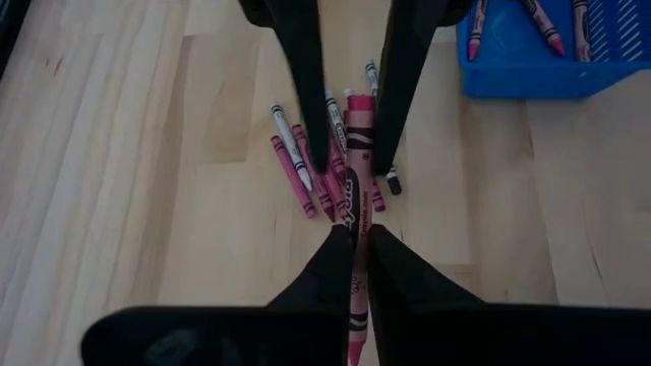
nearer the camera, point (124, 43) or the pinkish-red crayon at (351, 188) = pinkish-red crayon at (351, 188)
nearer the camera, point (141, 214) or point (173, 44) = point (141, 214)
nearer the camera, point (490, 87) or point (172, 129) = point (490, 87)
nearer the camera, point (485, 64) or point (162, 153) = point (485, 64)
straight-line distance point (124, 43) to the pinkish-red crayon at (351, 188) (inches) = 15.7
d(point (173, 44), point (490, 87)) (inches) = 12.6
